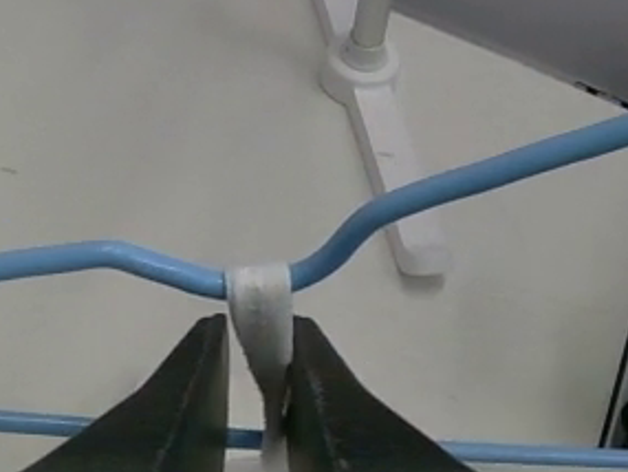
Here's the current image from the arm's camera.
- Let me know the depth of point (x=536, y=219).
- 62cm
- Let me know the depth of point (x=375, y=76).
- 64cm
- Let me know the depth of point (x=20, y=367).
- 50cm
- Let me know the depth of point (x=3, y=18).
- 65cm
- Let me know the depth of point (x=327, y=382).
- 11cm
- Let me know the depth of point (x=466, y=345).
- 55cm
